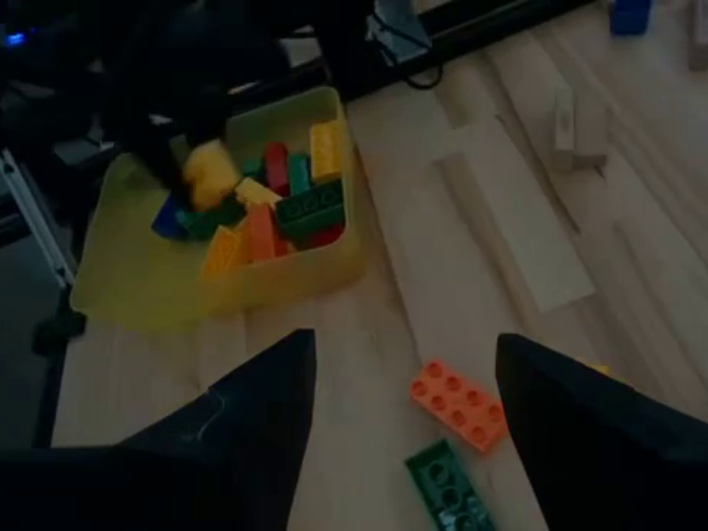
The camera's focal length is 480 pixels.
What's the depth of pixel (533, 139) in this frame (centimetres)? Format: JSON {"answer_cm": 42.3}
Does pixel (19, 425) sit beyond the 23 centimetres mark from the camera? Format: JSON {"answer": true}
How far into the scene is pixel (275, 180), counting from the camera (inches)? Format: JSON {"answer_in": 17.8}
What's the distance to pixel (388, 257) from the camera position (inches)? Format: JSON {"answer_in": 16.1}
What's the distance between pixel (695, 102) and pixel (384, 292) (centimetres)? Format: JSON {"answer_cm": 30.3}
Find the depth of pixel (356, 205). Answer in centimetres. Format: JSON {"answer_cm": 42.1}
